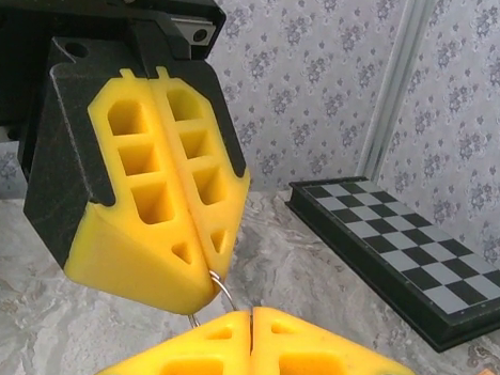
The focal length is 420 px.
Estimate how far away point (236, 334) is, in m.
0.08
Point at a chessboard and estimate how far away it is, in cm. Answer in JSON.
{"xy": [454, 298], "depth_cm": 52.0}
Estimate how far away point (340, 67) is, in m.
0.80
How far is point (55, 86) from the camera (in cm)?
10.1
